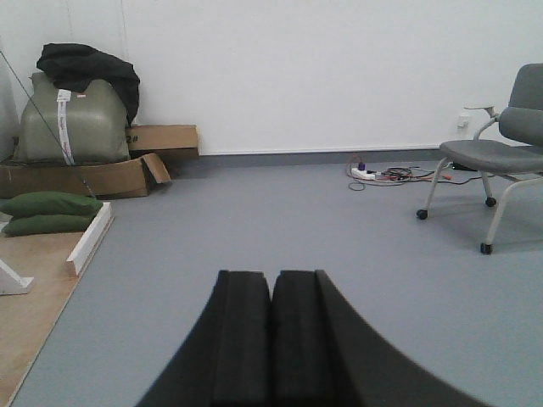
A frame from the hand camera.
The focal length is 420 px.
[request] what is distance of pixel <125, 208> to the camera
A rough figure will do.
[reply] 2.5 m
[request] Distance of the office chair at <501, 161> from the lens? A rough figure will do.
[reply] 1.9 m
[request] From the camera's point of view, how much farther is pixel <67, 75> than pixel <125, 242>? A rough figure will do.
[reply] 0.5 m
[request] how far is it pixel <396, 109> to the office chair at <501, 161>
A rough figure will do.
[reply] 1.3 m
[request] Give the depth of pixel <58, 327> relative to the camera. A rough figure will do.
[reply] 1.5 m
